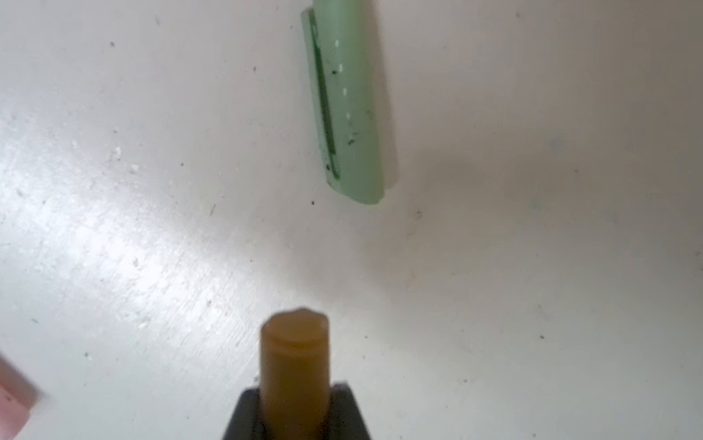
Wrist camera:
Euclidean distance point (637,430) to the held cap at (291,357):
17.1 centimetres.
Euclidean distance point (234,344) to point (220,387):
1.6 centimetres.
Euclidean distance point (270,285) to point (122,323):
4.8 centimetres.
Euclidean distance point (249,190) to point (263,10):
4.9 centimetres.
